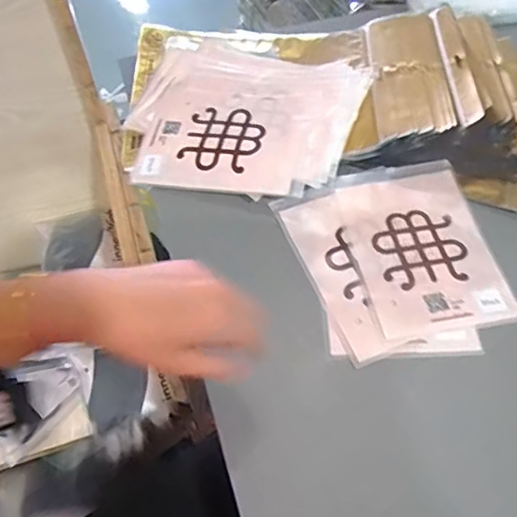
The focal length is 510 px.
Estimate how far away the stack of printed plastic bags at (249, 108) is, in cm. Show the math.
Endpoints: (131, 103), (347, 140)
True span ≈ 30.2 cm
Apparent span = √((347 − 131)² + (140 − 103)²) = 219 px
Depth = focal length × true span / apparent span = 510 × 30.2 / 219 = 70.3 cm
